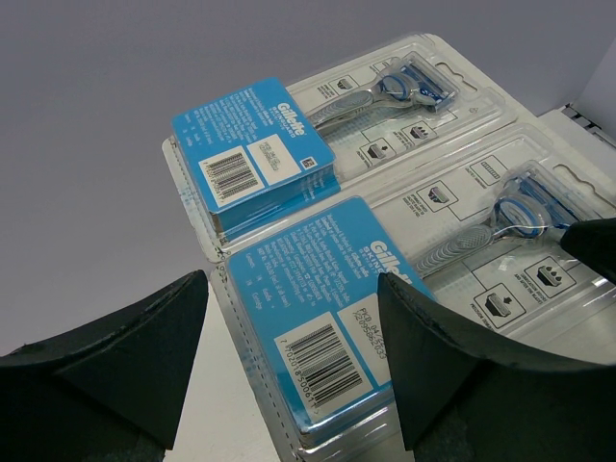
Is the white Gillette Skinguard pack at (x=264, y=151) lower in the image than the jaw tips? No
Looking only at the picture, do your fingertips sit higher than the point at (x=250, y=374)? Yes
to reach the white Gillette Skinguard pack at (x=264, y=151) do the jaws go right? No
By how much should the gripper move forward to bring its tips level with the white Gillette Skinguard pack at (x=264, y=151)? 0.078 metres
